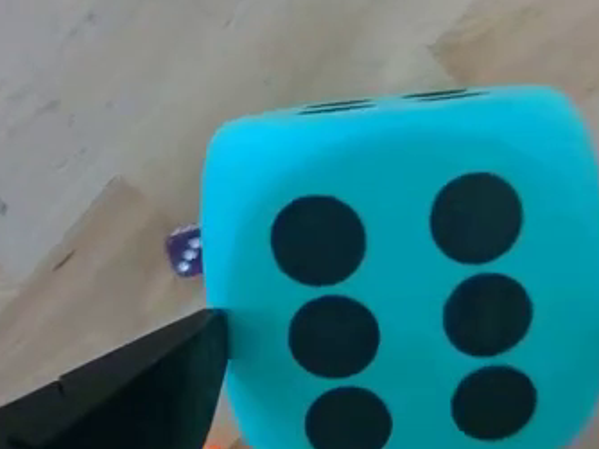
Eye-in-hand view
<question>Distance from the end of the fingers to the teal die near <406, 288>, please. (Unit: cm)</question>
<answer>roughly 1 cm</answer>
